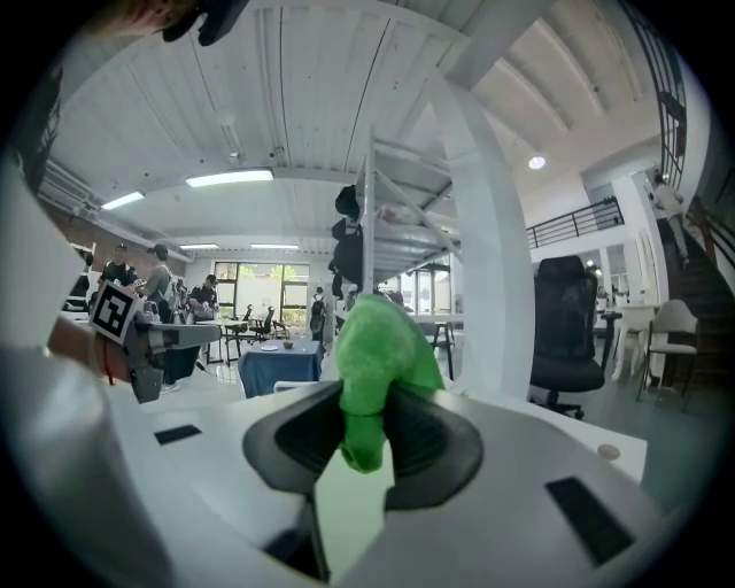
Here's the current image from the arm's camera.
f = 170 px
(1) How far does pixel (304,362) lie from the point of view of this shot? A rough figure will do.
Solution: Roughly 55 inches
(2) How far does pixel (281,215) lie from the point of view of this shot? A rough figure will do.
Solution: Roughly 120 inches
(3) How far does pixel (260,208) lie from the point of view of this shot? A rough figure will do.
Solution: Roughly 107 inches
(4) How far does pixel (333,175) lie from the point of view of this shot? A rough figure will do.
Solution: Roughly 81 inches
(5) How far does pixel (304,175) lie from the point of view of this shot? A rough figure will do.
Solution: Roughly 76 inches
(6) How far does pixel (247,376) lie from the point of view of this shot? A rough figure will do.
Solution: Roughly 48 inches
